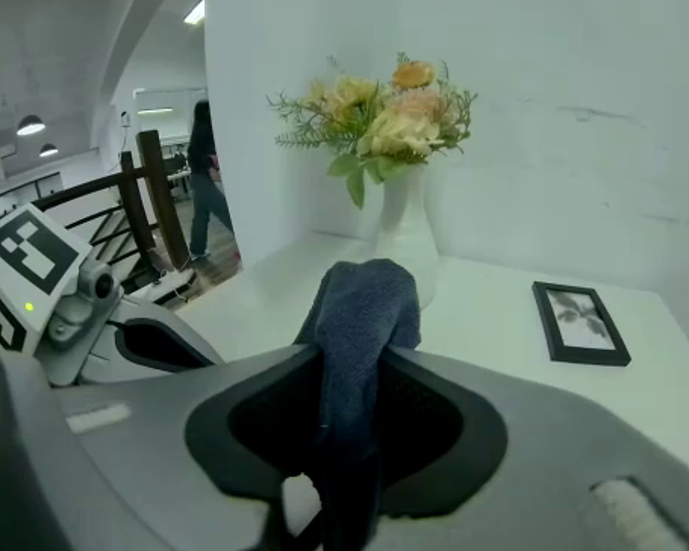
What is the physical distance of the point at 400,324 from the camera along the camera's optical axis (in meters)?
0.114

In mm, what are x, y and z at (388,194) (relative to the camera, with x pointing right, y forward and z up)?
(51, 251, 93)

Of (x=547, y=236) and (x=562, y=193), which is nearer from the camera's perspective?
(x=562, y=193)

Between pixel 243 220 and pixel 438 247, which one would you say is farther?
pixel 243 220

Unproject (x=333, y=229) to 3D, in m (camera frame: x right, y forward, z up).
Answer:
(-0.027, 0.561, 0.115)

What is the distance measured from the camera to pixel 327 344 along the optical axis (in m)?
0.104

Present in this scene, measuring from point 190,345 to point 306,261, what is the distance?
323mm

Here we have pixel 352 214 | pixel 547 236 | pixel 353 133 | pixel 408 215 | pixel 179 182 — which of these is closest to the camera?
pixel 353 133

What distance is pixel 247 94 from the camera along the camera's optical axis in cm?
49.4

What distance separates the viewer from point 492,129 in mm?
283

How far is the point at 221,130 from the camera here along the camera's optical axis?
0.618 m

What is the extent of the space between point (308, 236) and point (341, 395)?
508mm

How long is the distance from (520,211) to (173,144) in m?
5.254

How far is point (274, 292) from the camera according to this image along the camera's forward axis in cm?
38.5

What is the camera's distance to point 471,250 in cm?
40.4

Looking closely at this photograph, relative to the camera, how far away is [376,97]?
0.612 ft

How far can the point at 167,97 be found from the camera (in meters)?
2.607

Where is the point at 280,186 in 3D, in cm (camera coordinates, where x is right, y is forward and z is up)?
(-17.9, 59.1, 24.2)

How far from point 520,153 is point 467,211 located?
0.445 ft

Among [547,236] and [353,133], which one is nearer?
[353,133]

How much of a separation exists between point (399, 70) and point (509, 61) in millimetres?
229

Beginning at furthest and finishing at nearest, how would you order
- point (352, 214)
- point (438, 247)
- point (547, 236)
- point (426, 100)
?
point (352, 214) → point (438, 247) → point (547, 236) → point (426, 100)

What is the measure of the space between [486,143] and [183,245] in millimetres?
2096
